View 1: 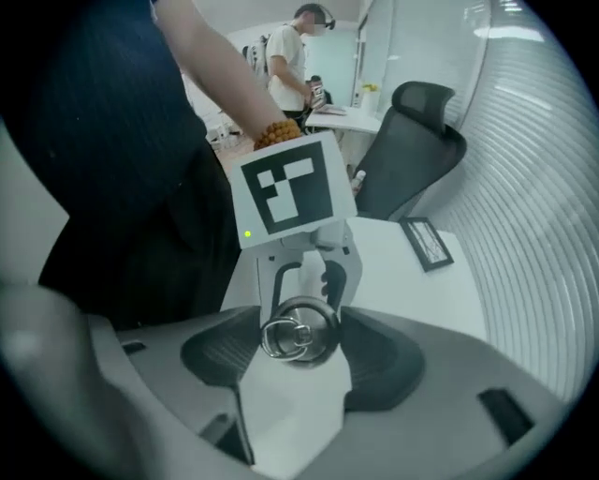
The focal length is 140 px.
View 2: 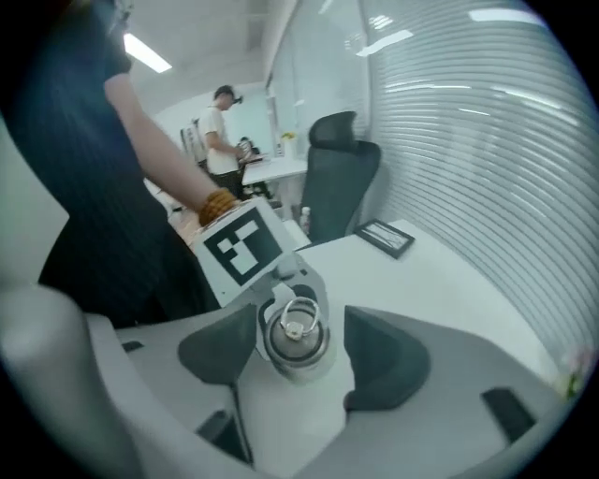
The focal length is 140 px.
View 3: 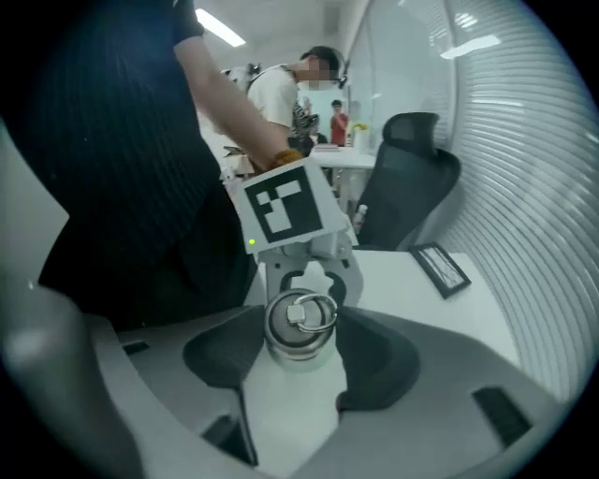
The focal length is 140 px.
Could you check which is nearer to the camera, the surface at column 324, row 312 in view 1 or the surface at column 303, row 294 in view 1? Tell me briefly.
The surface at column 324, row 312 in view 1.
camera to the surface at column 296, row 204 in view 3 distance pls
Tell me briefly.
Roughly 4.1 inches from the viewpoint.
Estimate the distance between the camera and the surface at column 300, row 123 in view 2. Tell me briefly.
It's 43.3 inches away.
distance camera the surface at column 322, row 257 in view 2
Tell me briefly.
The depth is 13.6 inches.
